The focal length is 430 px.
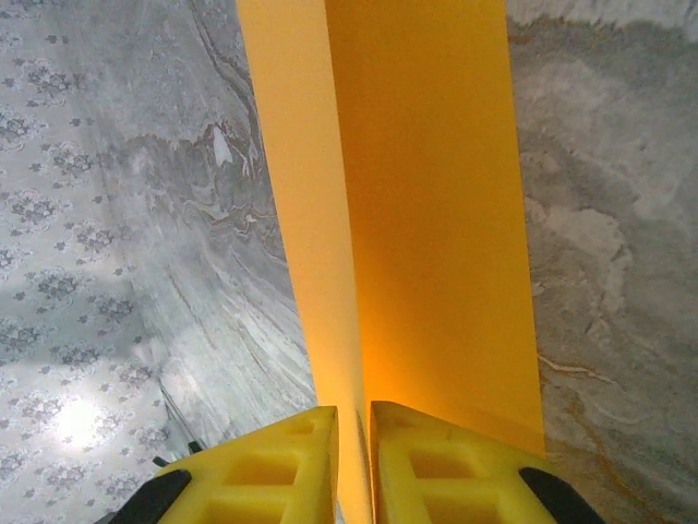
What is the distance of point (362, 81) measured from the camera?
0.088 m

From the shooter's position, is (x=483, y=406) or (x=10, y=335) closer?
(x=483, y=406)

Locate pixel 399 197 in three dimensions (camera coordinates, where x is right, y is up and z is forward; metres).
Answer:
(0.010, 0.014, 0.089)

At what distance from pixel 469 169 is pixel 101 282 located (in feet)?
2.336

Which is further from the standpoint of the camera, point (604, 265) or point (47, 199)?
point (47, 199)

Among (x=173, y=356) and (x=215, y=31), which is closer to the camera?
(x=215, y=31)

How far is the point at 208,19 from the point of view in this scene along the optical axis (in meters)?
0.169

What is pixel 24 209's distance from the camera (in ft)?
1.965

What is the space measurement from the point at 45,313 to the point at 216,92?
60.7 cm

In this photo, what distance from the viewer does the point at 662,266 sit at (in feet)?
0.202

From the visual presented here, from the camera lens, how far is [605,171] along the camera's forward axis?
0.211 ft

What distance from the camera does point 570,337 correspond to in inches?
3.01

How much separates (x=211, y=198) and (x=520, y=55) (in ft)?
0.607

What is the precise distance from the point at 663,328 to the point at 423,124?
0.052 meters

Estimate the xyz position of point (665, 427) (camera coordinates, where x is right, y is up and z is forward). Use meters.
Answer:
(0.050, -0.026, 0.067)

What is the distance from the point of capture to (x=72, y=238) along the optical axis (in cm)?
63.3

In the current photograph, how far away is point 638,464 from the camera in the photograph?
72 millimetres
